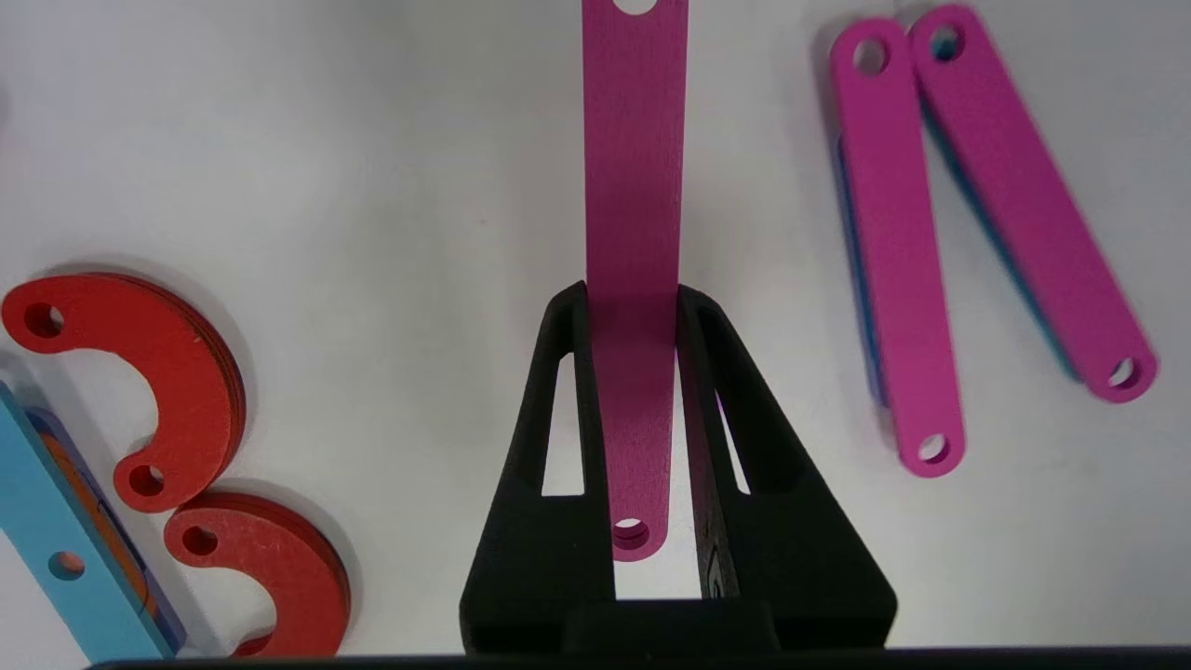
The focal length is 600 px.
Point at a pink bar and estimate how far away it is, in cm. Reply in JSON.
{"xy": [970, 91], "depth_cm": 15.6}
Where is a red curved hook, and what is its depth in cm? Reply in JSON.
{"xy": [122, 317], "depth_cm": 15.9}
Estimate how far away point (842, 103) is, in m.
0.15
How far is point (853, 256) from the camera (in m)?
0.17
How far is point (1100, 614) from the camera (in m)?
0.21
